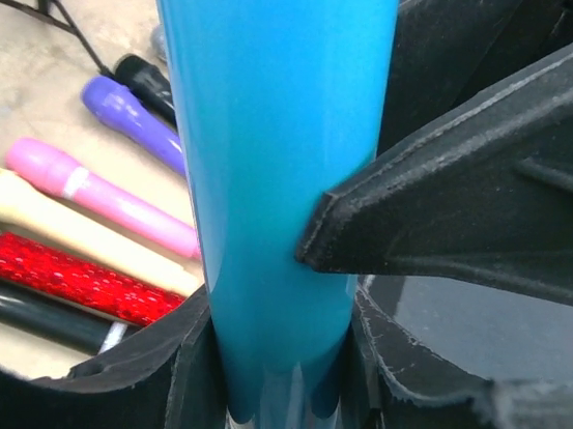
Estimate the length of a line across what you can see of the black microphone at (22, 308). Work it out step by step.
True span ≈ 3.1 cm
Edges: (16, 326), (29, 290)
Span in the image = √((29 − 16)² + (326 − 290)²) = 38 px
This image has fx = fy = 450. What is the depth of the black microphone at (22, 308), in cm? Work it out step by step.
Distance from the camera = focal length × true span ÷ span in the image = 450 × 3.1 ÷ 38 = 36.7 cm
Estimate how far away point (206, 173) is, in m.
0.07
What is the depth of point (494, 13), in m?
0.10
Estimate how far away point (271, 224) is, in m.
0.07
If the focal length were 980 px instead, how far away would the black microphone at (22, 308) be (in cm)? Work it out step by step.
Distance from the camera = focal length × true span ÷ span in the image = 980 × 3.1 ÷ 38 = 79.9 cm
